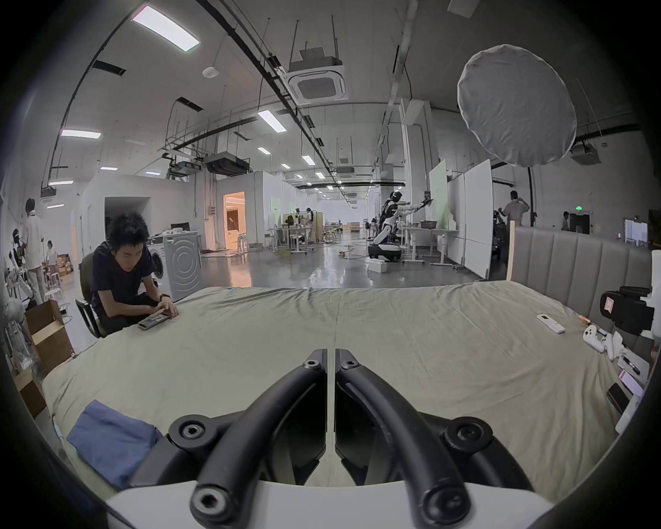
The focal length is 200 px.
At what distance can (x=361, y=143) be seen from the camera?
21.962 feet

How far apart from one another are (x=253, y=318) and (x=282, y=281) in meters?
2.417

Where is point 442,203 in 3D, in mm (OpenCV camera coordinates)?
(2329, -1291, 3556)

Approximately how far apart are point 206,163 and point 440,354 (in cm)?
760.5

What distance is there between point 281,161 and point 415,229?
6.248m

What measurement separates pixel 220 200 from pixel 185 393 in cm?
800.5

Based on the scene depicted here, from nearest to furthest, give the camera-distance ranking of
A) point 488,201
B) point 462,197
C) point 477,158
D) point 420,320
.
point 420,320 → point 488,201 → point 462,197 → point 477,158

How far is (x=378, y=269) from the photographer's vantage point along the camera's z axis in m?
3.200

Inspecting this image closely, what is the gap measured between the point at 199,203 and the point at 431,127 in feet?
28.193

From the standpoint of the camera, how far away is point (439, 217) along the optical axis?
3.683m

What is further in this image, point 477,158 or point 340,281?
point 477,158

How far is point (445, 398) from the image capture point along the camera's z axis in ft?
0.952

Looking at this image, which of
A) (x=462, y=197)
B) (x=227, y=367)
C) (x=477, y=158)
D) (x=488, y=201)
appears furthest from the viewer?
(x=477, y=158)

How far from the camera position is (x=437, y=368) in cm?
38.4

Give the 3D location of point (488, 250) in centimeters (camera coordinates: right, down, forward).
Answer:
(223.9, -21.2, 221.1)

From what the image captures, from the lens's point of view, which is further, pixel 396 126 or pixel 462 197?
pixel 396 126

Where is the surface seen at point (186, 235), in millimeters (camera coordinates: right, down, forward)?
(-1865, -388, 2071)

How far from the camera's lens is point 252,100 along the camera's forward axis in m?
3.769

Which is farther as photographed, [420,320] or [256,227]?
[256,227]

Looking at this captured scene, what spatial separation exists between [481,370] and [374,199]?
7.146 meters

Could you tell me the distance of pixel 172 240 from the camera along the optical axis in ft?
6.111

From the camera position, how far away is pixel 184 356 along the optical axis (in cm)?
42.3

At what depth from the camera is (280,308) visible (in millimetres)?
783
